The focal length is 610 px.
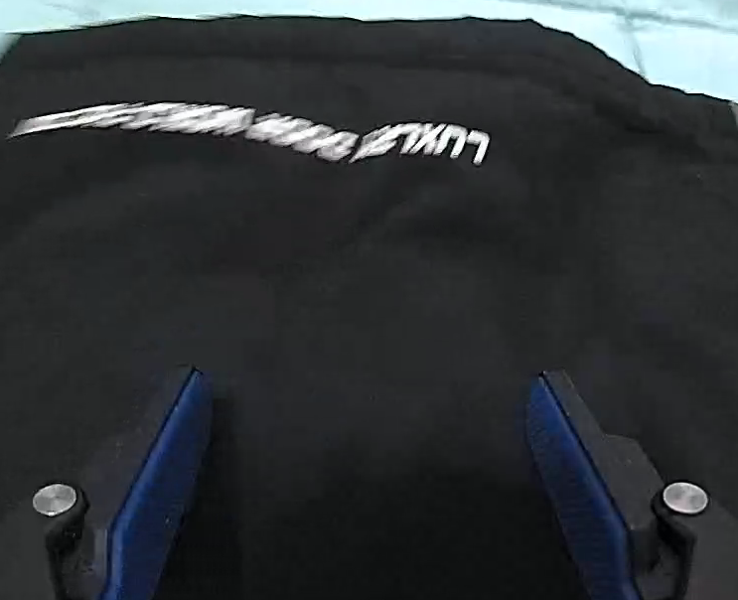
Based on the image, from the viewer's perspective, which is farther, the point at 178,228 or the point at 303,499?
the point at 178,228

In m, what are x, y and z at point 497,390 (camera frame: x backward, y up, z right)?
(-0.130, -0.020, 0.028)

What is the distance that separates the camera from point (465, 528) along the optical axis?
0.116 m

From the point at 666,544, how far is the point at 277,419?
0.083m

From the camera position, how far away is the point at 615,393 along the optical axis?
0.129 metres

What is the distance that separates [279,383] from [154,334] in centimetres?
3.4

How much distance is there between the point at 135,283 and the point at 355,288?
0.182 ft

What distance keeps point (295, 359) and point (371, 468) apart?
3.0 cm

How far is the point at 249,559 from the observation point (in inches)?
4.48

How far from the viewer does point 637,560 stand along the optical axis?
6.7 centimetres

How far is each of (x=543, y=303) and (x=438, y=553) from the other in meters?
0.063

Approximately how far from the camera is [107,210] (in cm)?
15.6

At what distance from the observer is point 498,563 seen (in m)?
0.112

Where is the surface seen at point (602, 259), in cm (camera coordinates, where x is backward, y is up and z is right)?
(-14.8, 0.9, 5.9)

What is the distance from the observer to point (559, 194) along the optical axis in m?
0.157

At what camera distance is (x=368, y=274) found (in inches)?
5.76

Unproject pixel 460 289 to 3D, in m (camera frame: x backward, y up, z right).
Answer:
(-0.143, 0.002, 0.021)

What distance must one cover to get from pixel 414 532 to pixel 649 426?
0.184ft

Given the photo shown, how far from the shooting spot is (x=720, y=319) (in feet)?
0.450
